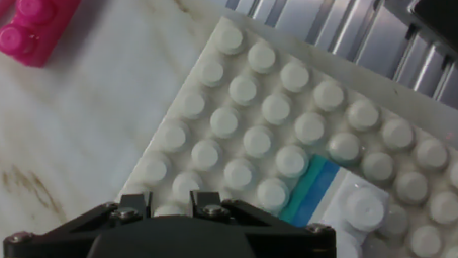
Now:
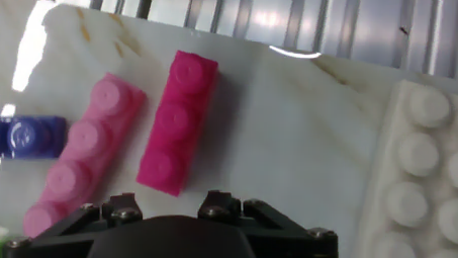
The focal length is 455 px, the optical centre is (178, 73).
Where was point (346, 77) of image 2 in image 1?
[187, 6]
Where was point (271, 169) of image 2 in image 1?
[113, 65]
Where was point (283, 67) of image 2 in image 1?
out of view
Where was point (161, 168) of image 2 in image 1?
[13, 39]
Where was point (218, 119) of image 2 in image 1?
[81, 19]
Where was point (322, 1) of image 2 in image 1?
out of view
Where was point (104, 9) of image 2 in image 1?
out of view
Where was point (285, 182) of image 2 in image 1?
[121, 77]
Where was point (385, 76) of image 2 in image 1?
[217, 12]
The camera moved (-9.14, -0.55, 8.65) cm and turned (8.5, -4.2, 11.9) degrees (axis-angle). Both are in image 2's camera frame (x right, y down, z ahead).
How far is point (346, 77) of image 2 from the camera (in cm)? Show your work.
Match in image 1: (187, 6)
Lens distortion: small
Without the rotation = (187, 6) rotated by (-8.5, 4.2, -11.9) degrees = (213, 70)
Parallax in x = 213 - 346 = -133 px
Pixels from centre = 213 - 178 = 35 px
Depth = (focal length × move right - pixels from centre × move ahead) / parallax = (455 × (-9.14) - 35 × 8.65) / (-133) = (-4158.7 - 302.75) / (-133) = -4461.45 / (-133) = 33.5 cm
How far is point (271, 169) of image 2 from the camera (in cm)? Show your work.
Match in image 1: (113, 65)
Lens distortion: small
Without the rotation = (113, 65) rotated by (-8.5, 4.2, -11.9) degrees = (153, 142)
Parallax in x = 153 - 271 = -118 px
Pixels from centre = 153 - 178 = -25 px
Depth = (focal length × move right - pixels from centre × move ahead) / parallax = (455 × (-9.14) - (-25) × 8.65) / (-118) = (-4158.7 - (-216.25)) / (-118) = -3942.45 / (-118) = 33.4 cm
